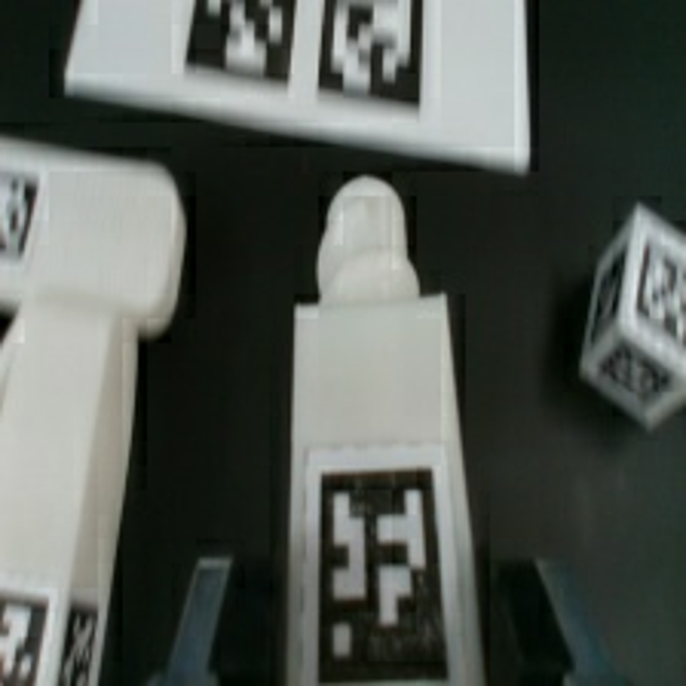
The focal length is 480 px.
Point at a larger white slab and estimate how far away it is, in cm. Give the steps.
Location: (445, 81)
Opposite edges: (68, 85), (525, 85)
Span in the image = 525 − 68 = 457 px
Actual span ≈ 20.6 cm
Distance = focal length × actual span / span in the image = 480 × 20.6 / 457 = 21.6 cm
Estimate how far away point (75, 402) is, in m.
0.16
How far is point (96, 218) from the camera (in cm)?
17.8
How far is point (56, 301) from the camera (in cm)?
16.8
